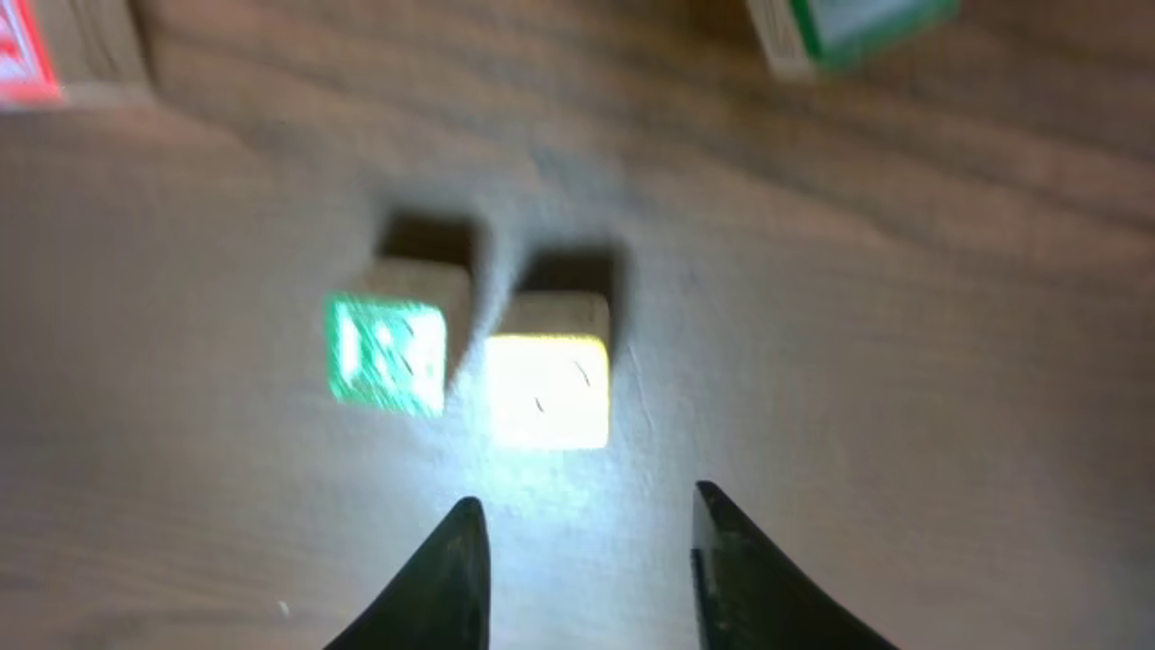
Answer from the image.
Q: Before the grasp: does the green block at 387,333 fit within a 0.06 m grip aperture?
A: yes
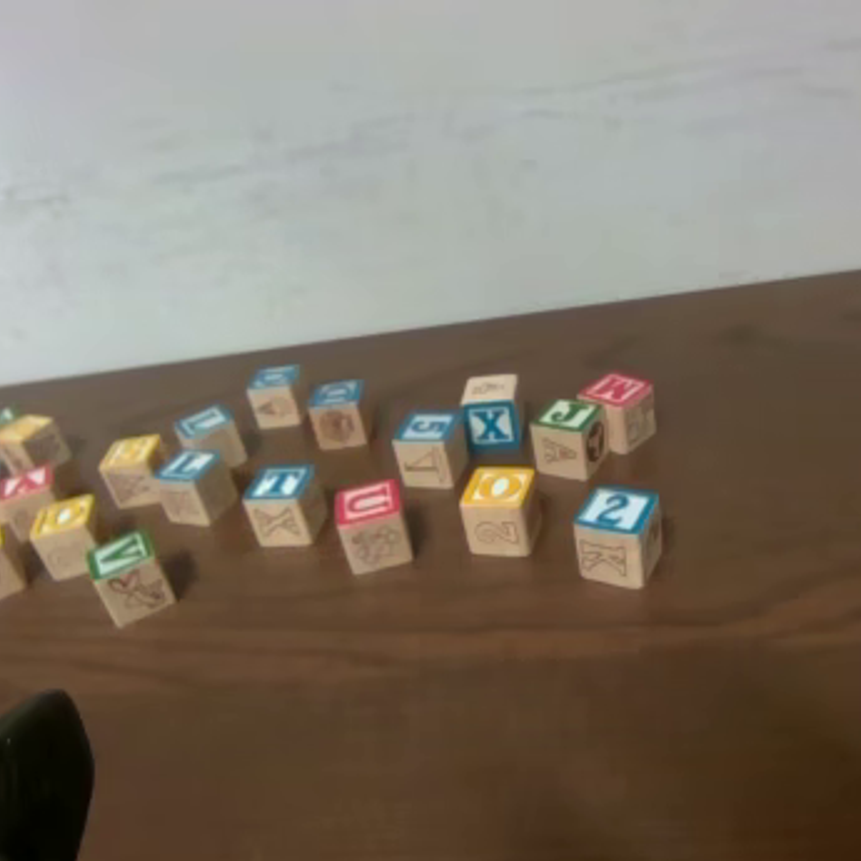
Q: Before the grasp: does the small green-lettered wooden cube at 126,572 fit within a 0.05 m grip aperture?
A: yes
